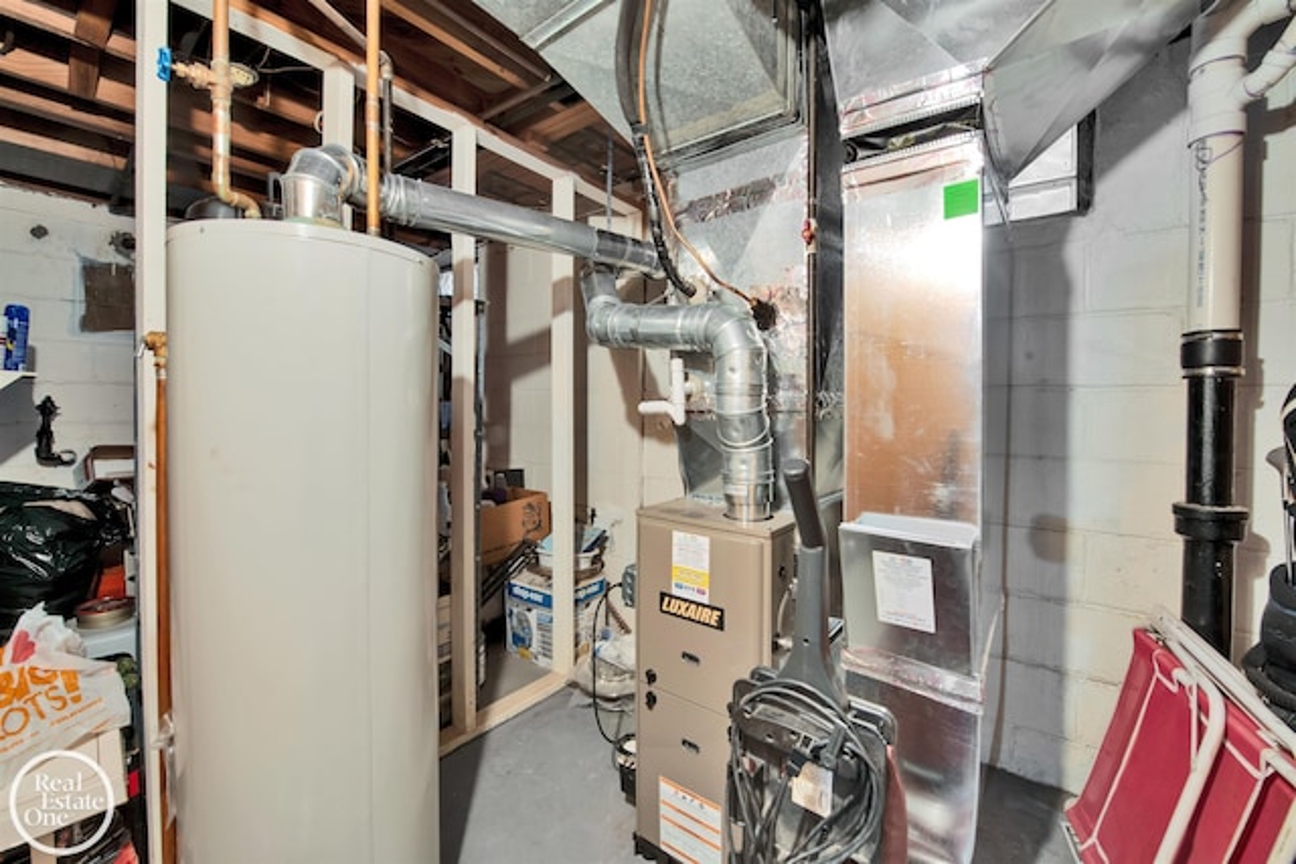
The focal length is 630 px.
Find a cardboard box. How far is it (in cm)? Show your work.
Position in the image: (541, 616)
Opposite edges: (507, 630), (606, 591)
Size in pixels = √((606 - 507)² + (630 - 591)²) = 106 px
Actual size ≈ 39.0 cm
Distance = focal length · actual size / size in pixels = 630 · 39.0 / 106 = 231.8 cm
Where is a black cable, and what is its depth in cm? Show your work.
Position in the image: (596, 672)
Opposite edges: (608, 585), (614, 755)
Size in pixels = √((614 - 608)² + (755 - 585)²) = 170 px
Actual size ≈ 54.4 cm
Distance = focal length · actual size / size in pixels = 630 · 54.4 / 170 = 201.6 cm
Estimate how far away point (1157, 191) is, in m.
1.421
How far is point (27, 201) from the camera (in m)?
2.217
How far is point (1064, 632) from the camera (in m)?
1.564
